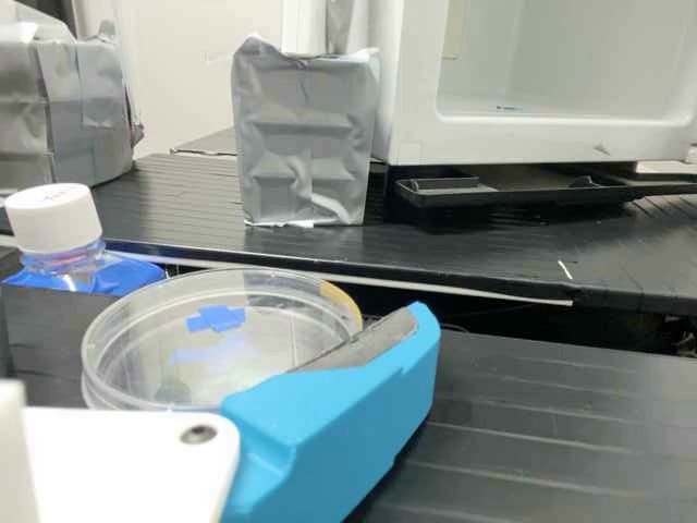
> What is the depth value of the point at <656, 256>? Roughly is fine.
Roughly 0.31 meters.
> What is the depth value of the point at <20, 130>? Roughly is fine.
Roughly 0.36 meters.
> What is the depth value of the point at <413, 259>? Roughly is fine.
Roughly 0.29 meters.
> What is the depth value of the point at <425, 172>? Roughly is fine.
Roughly 0.38 meters.
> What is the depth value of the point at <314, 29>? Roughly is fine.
Roughly 0.30 meters.
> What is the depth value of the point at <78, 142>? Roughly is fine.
Roughly 0.39 meters.
